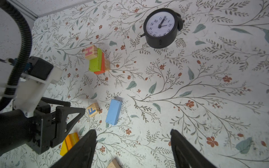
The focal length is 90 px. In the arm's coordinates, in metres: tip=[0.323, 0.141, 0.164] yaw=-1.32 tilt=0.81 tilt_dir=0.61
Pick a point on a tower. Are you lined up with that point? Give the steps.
Tower: at (97, 61)
Going straight down, the gripper lands at: (154, 121)
Gap right in the picture ~ -0.132 m
Gap up in the picture ~ 0.144 m
Picture right, in the arm's axes = (cos(yaw), sin(yaw)) = (cos(-1.32), sin(-1.32)) = (0.248, -0.969)
Picture up, in the arm's axes = (-sin(yaw), cos(yaw)) = (0.969, 0.248)
Move = gap right * picture right + gap up * picture up = -0.132 * (0.248, -0.969) + 0.144 * (0.969, 0.248) = (0.107, 0.164) m
Goal = tip + move = (0.323, 0.141) + (0.107, 0.164) = (0.430, 0.305) m
Distance to move = sqrt(0.107**2 + 0.164**2) = 0.196 m
Lined up (within 0.02 m)? 0.196 >= 0.02, so no
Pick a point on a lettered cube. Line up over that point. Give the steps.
Lettered cube: at (93, 110)
Going straight down, the gripper lands at: (154, 121)
Gap right in the picture ~ -0.173 m
Gap up in the picture ~ 0.026 m
Picture right, in the arm's axes = (cos(yaw), sin(yaw)) = (cos(-1.32), sin(-1.32)) = (0.248, -0.969)
Picture up, in the arm's axes = (-sin(yaw), cos(yaw)) = (0.969, 0.248)
Move = gap right * picture right + gap up * picture up = -0.173 * (0.248, -0.969) + 0.026 * (0.969, 0.248) = (-0.018, 0.174) m
Goal = tip + move = (0.323, 0.141) + (-0.018, 0.174) = (0.305, 0.315) m
Distance to move = sqrt((-0.018)**2 + 0.174**2) = 0.175 m
Lined up already (within 0.02 m)? 0.175 >= 0.02, so no
